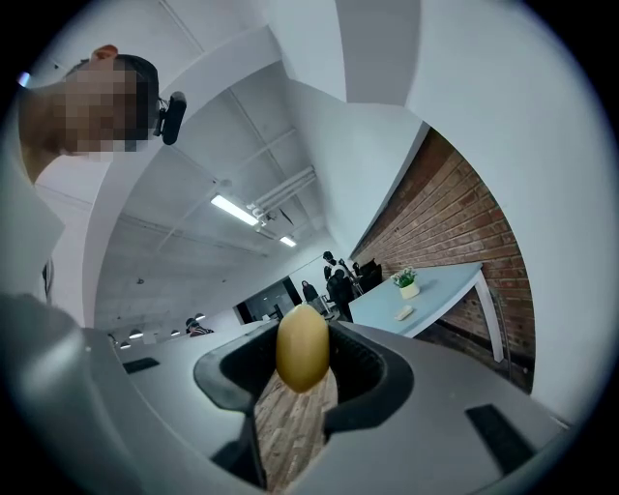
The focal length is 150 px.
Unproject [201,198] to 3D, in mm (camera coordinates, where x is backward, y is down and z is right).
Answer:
(-1883, -764, -1616)

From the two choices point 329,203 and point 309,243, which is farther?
point 309,243

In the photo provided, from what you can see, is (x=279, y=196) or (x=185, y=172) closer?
(x=185, y=172)

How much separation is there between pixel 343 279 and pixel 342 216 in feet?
3.570

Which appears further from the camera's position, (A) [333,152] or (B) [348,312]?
(B) [348,312]

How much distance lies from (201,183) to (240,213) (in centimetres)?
81.0

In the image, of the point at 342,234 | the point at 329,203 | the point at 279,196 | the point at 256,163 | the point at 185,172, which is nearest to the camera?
the point at 185,172

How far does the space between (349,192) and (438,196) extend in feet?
3.266

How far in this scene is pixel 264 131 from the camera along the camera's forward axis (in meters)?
1.591

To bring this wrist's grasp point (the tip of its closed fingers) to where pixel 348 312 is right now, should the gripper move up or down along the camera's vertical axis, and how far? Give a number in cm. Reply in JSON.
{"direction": "down", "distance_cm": 86.1}

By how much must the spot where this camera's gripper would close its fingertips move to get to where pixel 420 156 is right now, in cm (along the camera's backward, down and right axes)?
(-47.9, -54.7, 60.9)

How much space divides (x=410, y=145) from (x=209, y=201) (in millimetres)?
2872

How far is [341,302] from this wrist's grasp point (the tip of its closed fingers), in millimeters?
2096

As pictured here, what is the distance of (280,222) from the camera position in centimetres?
337.5

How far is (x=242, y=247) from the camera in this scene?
439.9cm

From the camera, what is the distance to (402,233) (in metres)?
1.222

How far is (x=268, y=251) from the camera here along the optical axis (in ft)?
17.916

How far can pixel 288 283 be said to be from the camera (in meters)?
5.227

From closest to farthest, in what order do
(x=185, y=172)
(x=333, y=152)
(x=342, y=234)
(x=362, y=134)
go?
(x=362, y=134) < (x=333, y=152) < (x=185, y=172) < (x=342, y=234)

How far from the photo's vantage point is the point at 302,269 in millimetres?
5271

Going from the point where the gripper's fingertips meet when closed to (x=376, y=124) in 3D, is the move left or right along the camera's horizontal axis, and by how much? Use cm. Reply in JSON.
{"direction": "right", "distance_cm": 36.0}

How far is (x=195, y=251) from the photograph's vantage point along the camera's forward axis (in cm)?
326.6

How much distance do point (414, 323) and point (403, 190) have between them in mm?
861

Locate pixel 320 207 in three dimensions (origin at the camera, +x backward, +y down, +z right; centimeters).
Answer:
(-419.7, -121.7, 39.0)

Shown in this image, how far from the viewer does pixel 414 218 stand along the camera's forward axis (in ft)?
3.132

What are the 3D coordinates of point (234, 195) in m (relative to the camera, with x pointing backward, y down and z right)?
(-2.412, -0.963, -1.326)

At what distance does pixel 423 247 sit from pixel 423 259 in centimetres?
15.9
